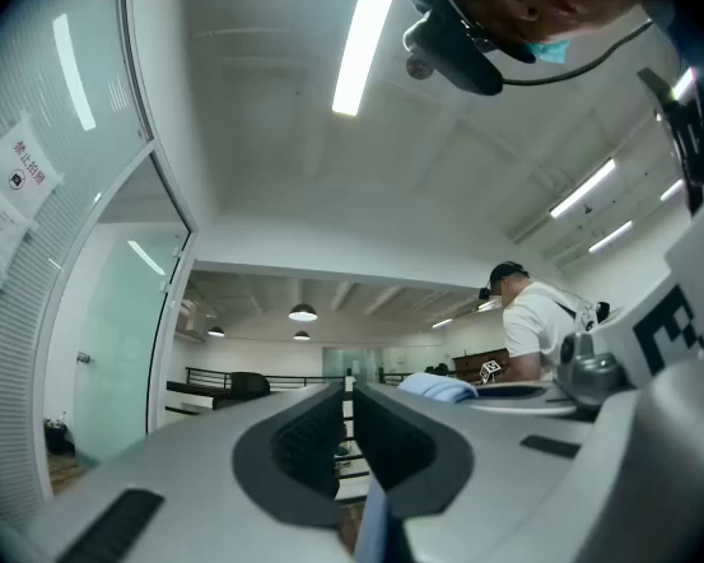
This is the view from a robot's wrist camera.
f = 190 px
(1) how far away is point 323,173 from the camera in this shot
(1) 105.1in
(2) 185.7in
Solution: 1
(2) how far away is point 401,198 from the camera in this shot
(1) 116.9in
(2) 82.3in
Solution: 1
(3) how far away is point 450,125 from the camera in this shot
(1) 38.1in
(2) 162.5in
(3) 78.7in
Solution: 3
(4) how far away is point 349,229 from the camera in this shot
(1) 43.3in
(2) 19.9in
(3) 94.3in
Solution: 3
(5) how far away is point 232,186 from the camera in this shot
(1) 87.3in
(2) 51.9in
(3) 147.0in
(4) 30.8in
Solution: 1
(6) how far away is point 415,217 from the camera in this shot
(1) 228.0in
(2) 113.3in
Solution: 2
